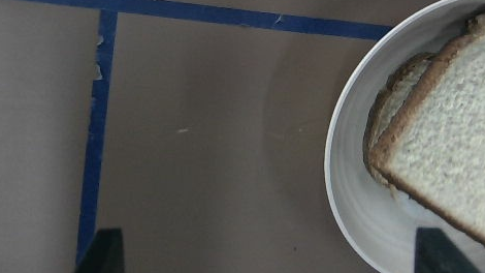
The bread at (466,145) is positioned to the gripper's right.
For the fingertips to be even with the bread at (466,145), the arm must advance 107mm.
